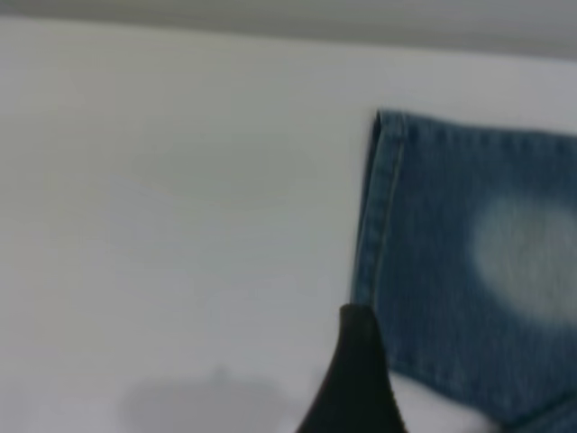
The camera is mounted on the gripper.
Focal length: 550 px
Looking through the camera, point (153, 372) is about 34.7 centimetres away.
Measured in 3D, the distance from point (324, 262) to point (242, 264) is 5.8 centimetres.
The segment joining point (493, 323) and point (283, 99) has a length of 23.2 centimetres.
